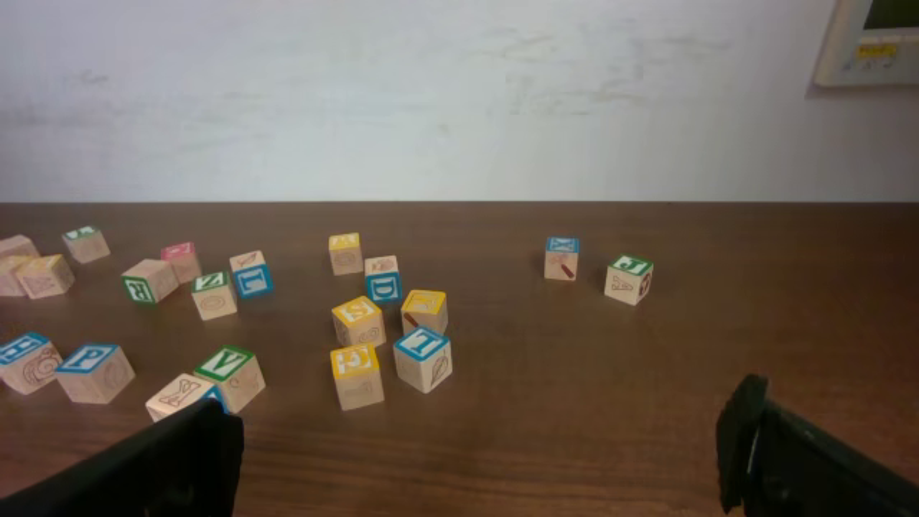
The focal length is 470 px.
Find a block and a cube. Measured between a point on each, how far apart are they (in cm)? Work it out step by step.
Block: pixel (94, 372), depth ≈ 32.2 cm
Cube: pixel (422, 349), depth ≈ 32.5 cm
Gap in the image plane ≈ 23.1 cm
Depth gap = 32.5 - 32.2 = 0.3 cm
Total distance = √(gap in the image plane² + depth gap²) = √(23.1² + 0.3²) = 23.1 cm
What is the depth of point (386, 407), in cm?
32.1
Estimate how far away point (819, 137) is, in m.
0.546
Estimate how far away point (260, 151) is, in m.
0.626
